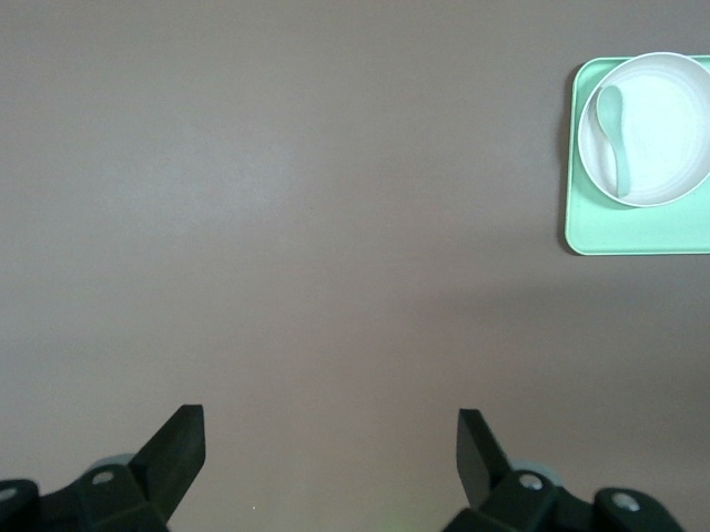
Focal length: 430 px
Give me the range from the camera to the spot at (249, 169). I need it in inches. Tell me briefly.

Estimated at 23.7 inches.

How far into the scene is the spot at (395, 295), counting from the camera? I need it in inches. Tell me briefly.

About 24.6 inches from the camera.

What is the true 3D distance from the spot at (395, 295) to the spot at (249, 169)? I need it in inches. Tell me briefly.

Around 10.8 inches.

